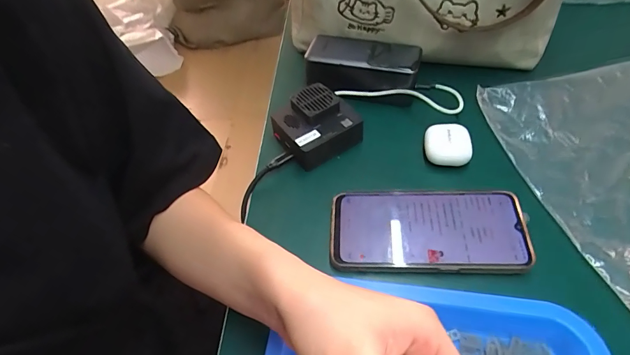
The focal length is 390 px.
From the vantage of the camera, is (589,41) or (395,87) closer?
(395,87)

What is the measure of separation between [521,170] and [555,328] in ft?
0.519

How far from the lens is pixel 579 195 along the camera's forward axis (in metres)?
0.361

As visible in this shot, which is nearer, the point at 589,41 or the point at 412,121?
the point at 412,121

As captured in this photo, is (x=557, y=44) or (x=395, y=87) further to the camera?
(x=557, y=44)

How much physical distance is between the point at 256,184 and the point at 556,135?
12.73 inches

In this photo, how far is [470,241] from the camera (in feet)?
1.065

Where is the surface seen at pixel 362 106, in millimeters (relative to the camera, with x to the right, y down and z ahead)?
(56, -85, 459)

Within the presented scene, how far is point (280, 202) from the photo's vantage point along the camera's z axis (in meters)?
0.402

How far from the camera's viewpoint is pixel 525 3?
0.418 metres

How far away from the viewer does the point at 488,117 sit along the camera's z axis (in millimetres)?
425

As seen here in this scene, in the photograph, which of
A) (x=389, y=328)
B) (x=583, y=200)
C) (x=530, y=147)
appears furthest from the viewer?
(x=530, y=147)

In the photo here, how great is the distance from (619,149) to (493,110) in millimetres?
126

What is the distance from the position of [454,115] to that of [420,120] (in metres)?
0.036

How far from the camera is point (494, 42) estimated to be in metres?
0.440

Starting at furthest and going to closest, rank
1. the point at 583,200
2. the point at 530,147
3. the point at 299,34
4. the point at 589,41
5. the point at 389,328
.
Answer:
the point at 589,41 → the point at 299,34 → the point at 530,147 → the point at 583,200 → the point at 389,328

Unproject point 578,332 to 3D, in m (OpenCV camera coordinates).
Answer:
(0.179, 0.105, 0.262)

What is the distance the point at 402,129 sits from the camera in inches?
17.07

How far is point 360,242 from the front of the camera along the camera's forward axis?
1.122 ft

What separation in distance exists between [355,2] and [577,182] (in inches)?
11.90

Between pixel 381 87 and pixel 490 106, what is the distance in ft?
0.406

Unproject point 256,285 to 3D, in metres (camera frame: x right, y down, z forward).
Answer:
(-0.035, 0.063, 0.226)

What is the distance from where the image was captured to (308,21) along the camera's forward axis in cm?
49.7
